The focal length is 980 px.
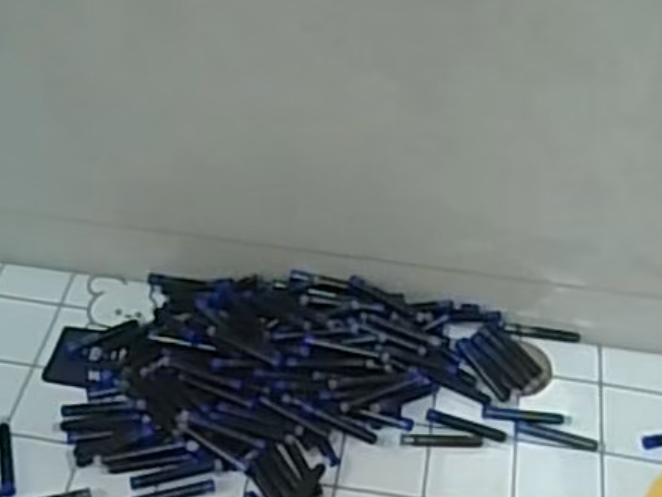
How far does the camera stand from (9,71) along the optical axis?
547 mm

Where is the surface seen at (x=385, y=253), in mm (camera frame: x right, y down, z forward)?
(33, 3, 588)

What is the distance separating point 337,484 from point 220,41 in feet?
0.808

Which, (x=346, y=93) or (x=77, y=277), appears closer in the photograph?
(x=346, y=93)

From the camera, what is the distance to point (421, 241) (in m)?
0.575

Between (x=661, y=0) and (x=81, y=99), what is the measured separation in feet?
1.007

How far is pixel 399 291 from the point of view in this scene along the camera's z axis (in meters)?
0.608

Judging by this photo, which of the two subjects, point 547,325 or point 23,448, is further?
point 547,325

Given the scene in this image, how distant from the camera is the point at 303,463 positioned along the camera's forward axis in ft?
1.779

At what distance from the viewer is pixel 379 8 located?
46.8cm

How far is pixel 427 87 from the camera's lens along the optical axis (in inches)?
19.33

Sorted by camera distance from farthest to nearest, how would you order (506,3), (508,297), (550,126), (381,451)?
(508,297) > (381,451) > (550,126) > (506,3)

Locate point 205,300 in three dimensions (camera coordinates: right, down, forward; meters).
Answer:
(-0.076, 0.032, 0.593)

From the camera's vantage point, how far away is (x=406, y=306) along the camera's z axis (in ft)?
1.980

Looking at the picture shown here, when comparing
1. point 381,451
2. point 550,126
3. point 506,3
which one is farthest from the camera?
point 381,451

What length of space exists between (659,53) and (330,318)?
23.4cm

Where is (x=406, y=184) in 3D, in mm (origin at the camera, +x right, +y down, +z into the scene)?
(42, -35, 542)

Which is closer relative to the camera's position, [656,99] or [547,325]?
[656,99]

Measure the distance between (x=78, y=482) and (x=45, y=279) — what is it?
162 millimetres

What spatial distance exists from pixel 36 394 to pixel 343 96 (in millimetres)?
252

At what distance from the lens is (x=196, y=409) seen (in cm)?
55.7

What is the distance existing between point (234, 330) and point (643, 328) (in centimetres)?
25.7

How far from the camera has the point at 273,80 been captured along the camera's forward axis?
514 millimetres
